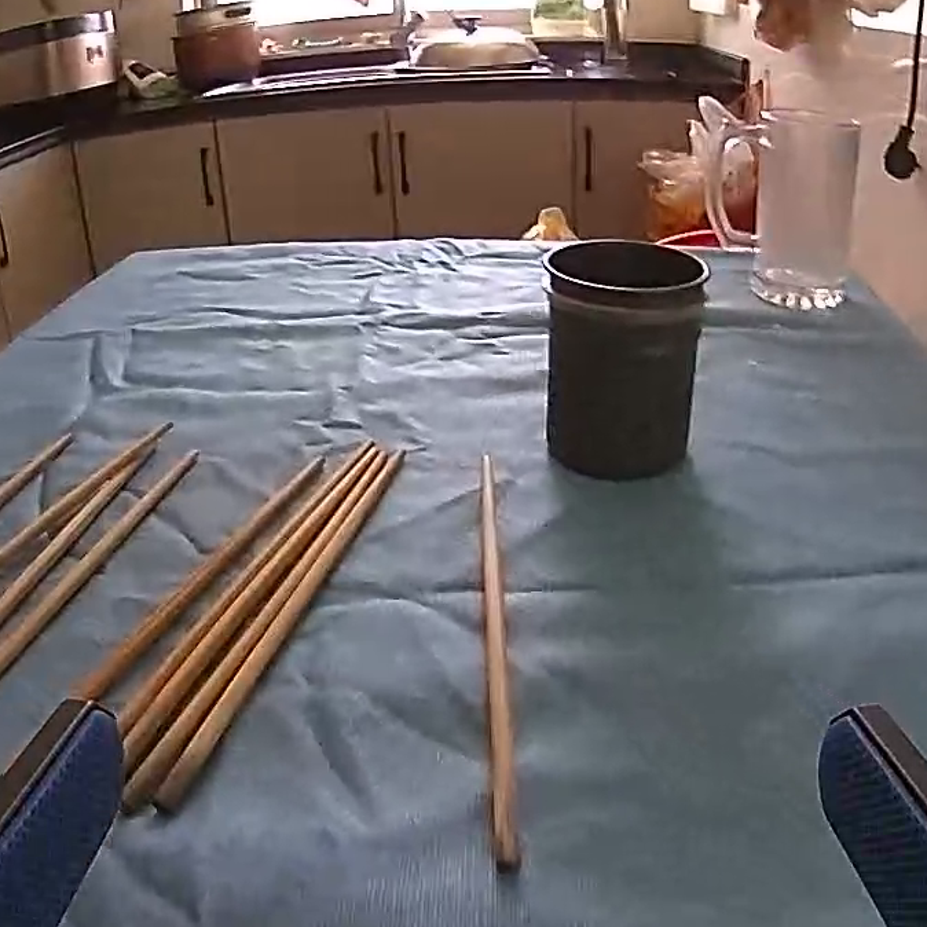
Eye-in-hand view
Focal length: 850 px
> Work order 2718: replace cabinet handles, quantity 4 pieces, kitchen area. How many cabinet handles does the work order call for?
4 pieces
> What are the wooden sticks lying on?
The wooden sticks are lying on the blue-green cloth that covers the table.
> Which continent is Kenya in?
Kenya is in Africa.
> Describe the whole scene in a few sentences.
A table covered with a wrinkled blue-green cloth stands in a kitchen, with several wooden chopsticks, a dark round cup and a clear mug with a handle on it. Two blue gripper fingers show at the lower corners. Behind the table are light cabinets with dark handles and a dark countertop holding a pot and other items.
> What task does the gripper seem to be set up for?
Putting chopsticks into the dark cup
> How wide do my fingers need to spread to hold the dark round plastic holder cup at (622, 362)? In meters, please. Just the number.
0.071
